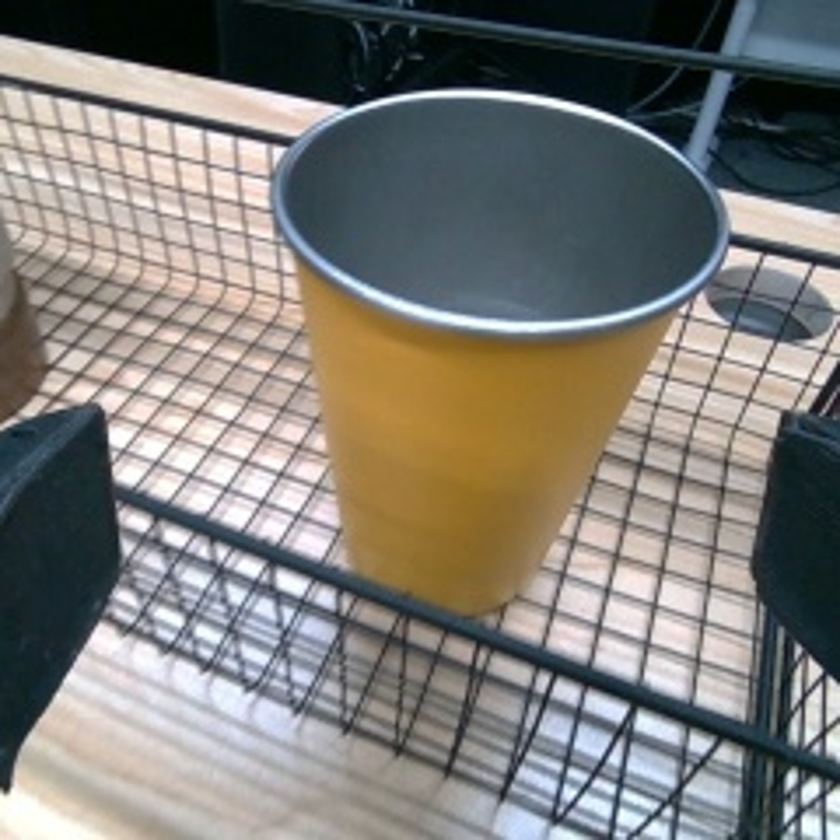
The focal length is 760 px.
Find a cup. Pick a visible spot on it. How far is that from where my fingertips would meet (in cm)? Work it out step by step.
Where the fingertips would meet: at (430, 464), depth ~ 11.2 cm
Cup: at (502, 229), depth ~ 19.5 cm
Forward = object depth - fingertip depth = 19.5 - 11.2 = 8.3 cm
Right of the fingertips ~ 2.5 cm
Down from the fingertips ~ -5.5 cm
Distance = sqrt(forward**2 + right**2 + down**2) = sqrt(8.3**2 + 2.5**2 + (-5.5)**2) = 10.3 cm
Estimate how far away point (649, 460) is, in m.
0.25
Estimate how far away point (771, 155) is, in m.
1.68
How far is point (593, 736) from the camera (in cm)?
18.8
